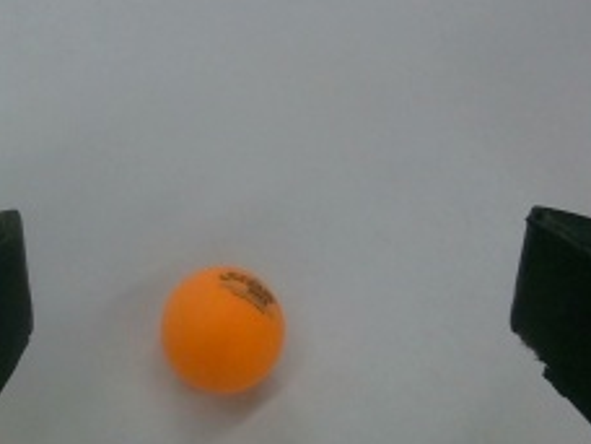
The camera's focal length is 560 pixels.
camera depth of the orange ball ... 16.7 centimeters
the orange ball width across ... 3.8 centimeters
